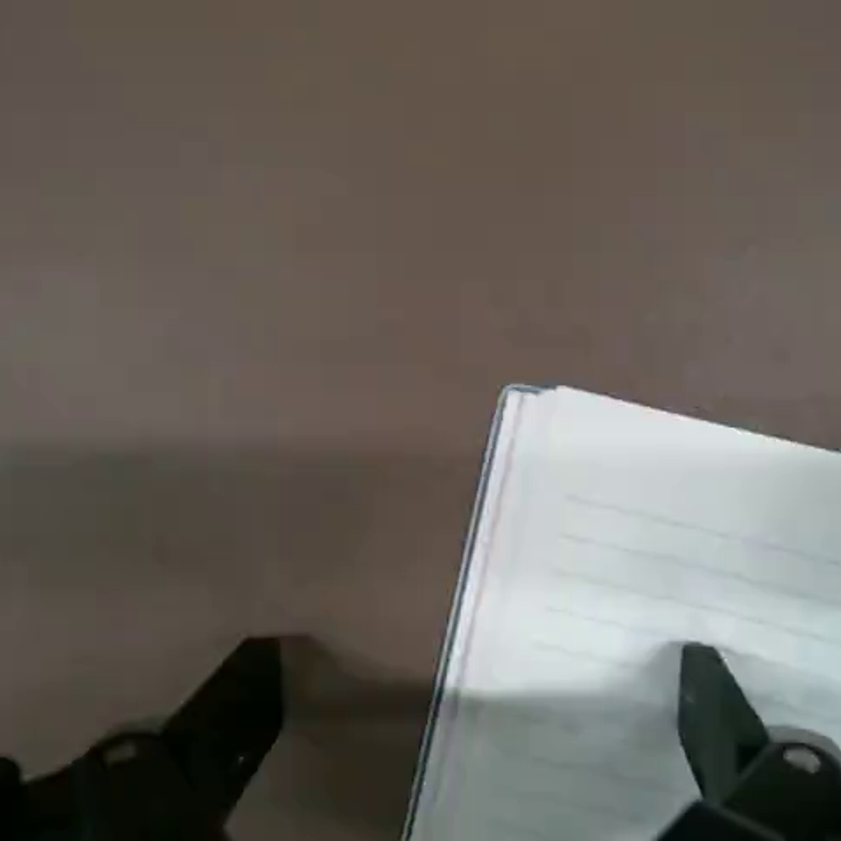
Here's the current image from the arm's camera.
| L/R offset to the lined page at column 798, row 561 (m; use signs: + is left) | -0.07 |
